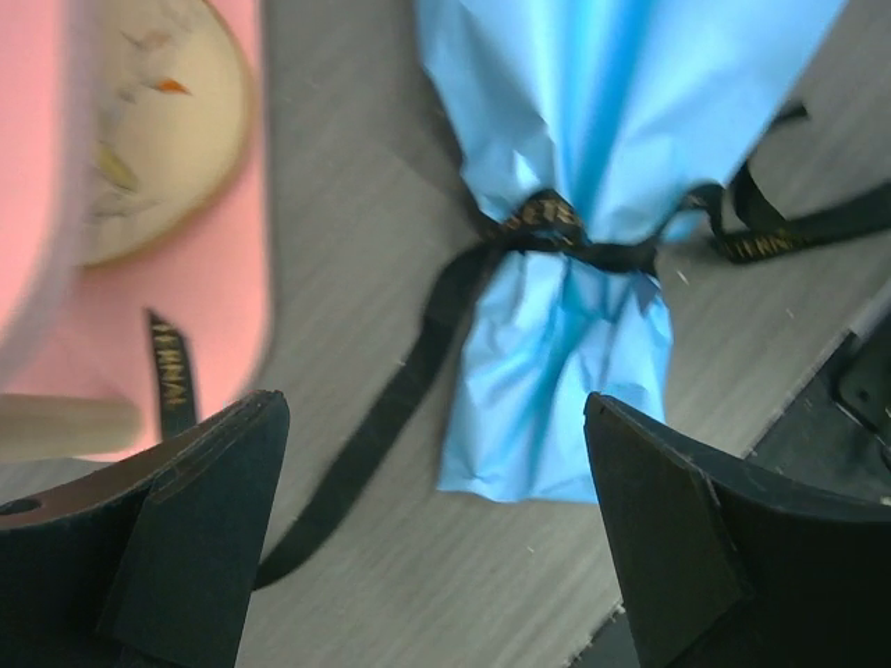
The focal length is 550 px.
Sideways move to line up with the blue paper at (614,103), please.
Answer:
0.086 metres right
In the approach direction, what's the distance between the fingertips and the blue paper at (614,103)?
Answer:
about 0.173 metres
